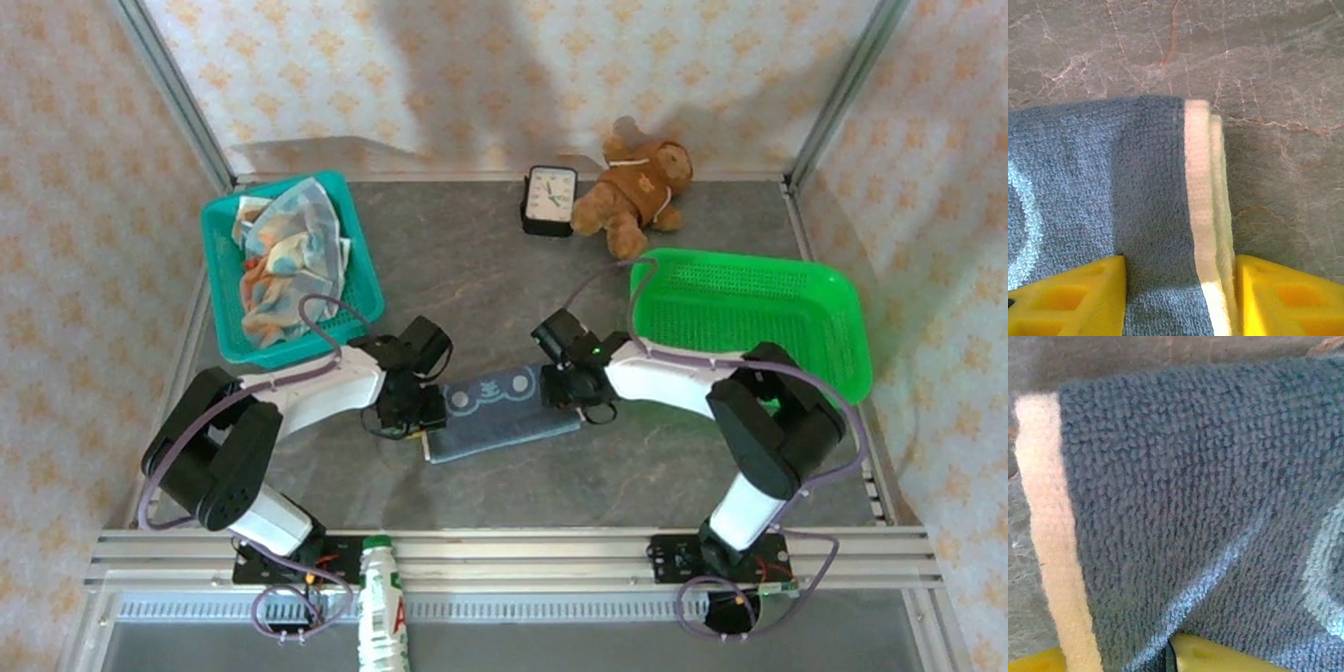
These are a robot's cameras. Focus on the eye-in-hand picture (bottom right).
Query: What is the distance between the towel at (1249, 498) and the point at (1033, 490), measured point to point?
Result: 4.3cm
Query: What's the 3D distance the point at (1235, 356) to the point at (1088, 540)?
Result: 4.4cm
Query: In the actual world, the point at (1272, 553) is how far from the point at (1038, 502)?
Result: 5.3cm
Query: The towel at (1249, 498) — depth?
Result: 8.3cm
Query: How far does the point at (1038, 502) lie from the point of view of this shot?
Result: 7.2cm
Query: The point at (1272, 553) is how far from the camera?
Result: 9.2cm
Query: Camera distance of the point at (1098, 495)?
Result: 7.3cm
